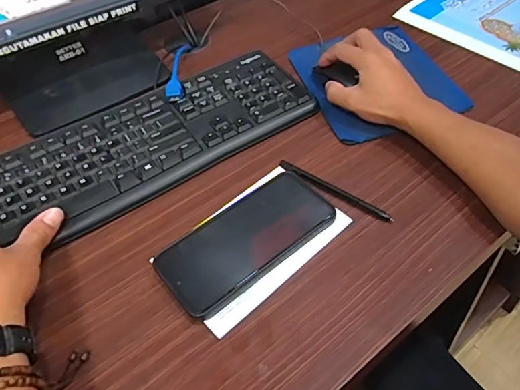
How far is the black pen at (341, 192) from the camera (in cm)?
44.1
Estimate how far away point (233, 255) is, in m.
0.40
